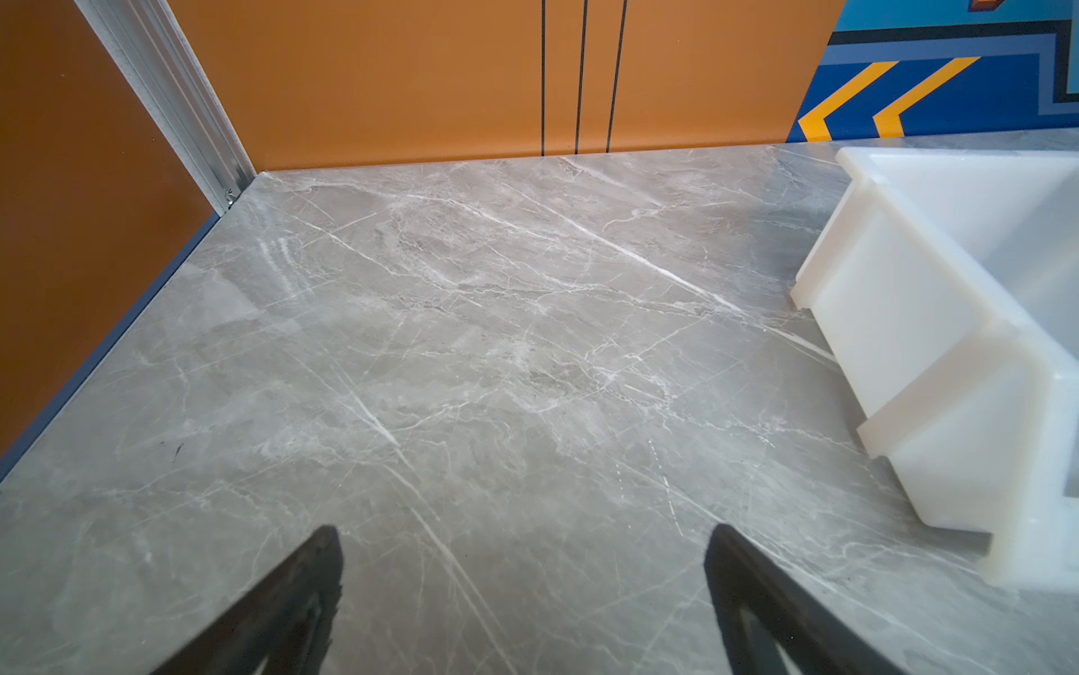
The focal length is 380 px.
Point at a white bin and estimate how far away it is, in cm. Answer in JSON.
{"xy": [938, 284], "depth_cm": 14.6}
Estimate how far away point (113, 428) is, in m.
0.20
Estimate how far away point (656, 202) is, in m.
0.32
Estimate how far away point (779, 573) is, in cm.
7.6
